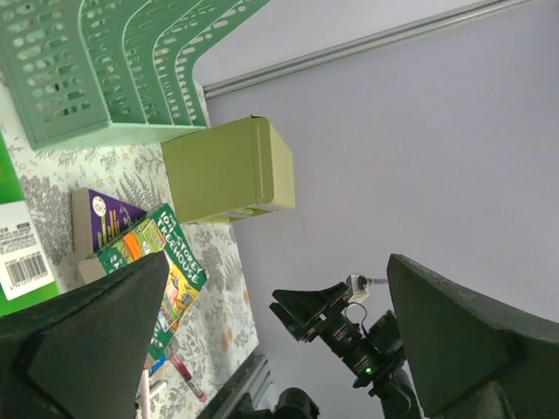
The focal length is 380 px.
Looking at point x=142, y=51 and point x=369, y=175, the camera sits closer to point x=142, y=51.
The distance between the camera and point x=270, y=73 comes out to 101.9 centimetres.
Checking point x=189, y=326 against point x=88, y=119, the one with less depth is point x=88, y=119.
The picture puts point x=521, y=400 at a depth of 6.6 centimetres.
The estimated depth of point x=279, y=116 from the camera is 102.5 centimetres.
